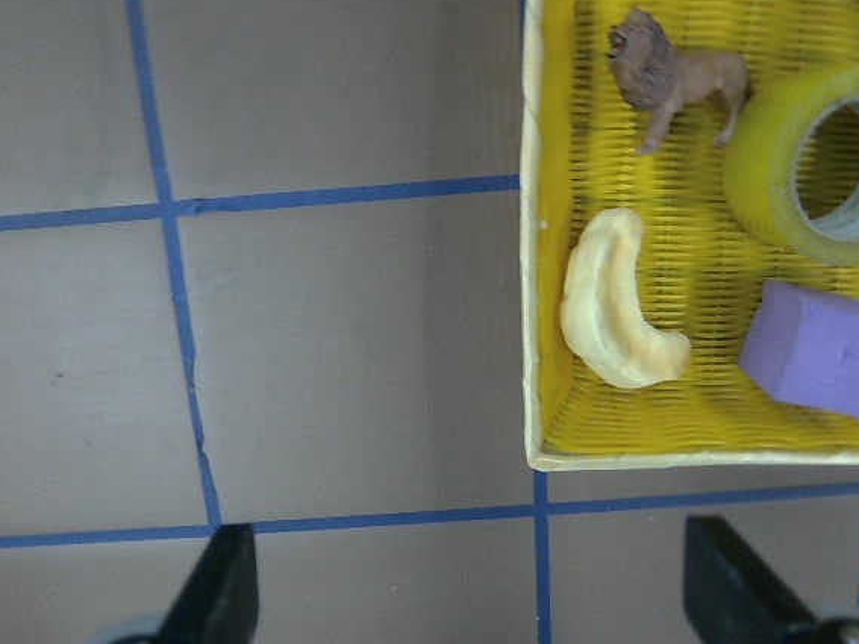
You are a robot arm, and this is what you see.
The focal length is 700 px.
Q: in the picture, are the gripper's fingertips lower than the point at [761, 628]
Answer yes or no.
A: no
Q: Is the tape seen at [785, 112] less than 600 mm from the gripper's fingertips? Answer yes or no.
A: yes
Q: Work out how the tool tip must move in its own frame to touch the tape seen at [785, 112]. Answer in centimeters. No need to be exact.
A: 19 right, then 13 up, then 24 forward
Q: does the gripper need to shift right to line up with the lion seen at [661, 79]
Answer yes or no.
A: yes
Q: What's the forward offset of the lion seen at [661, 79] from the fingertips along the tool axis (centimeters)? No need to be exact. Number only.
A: 25
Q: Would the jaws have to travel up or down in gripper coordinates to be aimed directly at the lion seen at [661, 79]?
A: up
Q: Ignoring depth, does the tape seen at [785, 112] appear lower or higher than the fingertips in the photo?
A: higher
